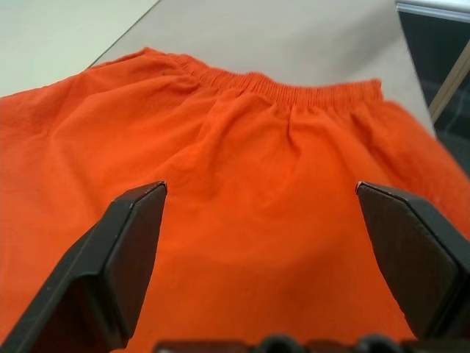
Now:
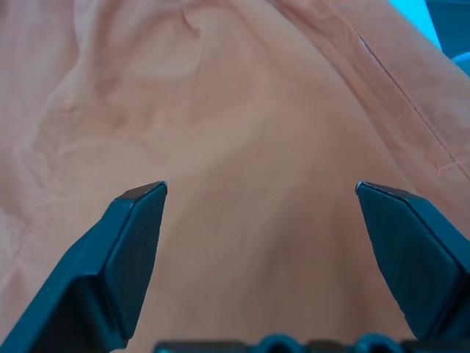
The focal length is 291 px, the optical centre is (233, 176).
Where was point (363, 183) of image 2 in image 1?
on the gripper
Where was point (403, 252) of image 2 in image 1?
on the gripper
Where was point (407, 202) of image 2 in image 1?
on the gripper
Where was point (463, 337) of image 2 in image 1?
on the gripper
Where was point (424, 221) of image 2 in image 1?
on the gripper
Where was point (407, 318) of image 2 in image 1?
on the gripper
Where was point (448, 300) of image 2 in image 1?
on the gripper
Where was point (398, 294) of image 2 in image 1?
on the gripper
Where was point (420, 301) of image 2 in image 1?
on the gripper
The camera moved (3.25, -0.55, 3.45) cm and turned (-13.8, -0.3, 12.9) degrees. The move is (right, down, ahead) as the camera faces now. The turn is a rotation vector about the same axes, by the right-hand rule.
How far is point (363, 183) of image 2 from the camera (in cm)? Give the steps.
Match in image 1: it moves with the camera, so can't triangulate
Depth ≈ 10.0 cm
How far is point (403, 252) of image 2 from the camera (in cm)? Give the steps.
Match in image 1: it moves with the camera, so can't triangulate
Depth ≈ 7.7 cm
